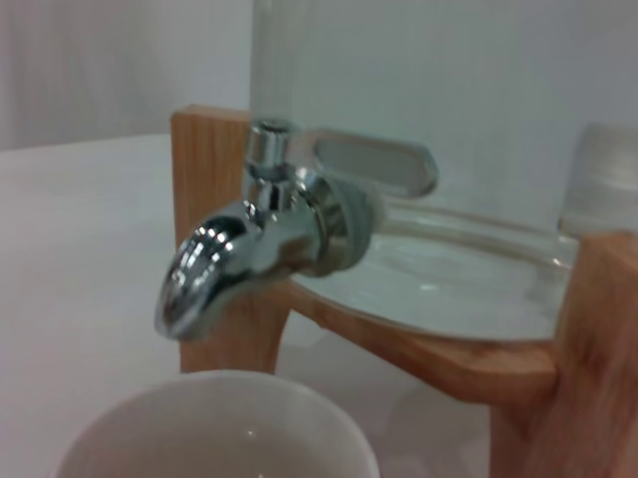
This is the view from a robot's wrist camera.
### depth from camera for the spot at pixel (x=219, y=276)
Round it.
6 inches

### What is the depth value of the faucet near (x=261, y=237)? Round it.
7 inches

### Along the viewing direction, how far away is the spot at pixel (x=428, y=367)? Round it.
7 inches

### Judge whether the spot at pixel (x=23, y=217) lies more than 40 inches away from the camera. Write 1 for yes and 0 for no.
0

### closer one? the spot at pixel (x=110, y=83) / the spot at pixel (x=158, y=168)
The spot at pixel (x=158, y=168)

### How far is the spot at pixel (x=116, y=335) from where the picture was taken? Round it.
14 inches

